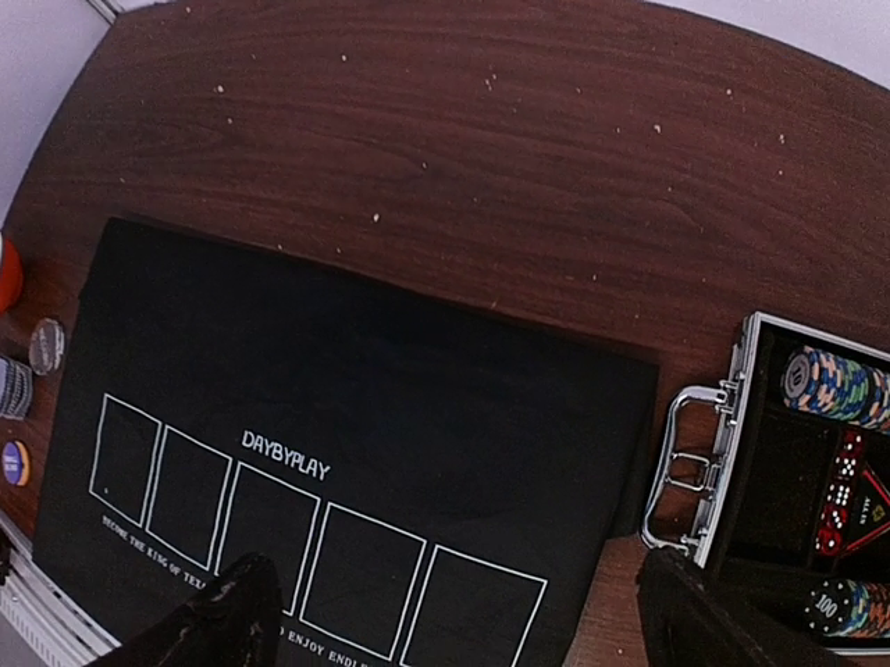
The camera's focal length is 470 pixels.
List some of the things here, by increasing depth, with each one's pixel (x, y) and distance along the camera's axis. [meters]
poker chip: [818, 382]; 0.221 m
black poker mat: [427, 482]; 0.283 m
poker chip: [47, 342]; 0.374 m

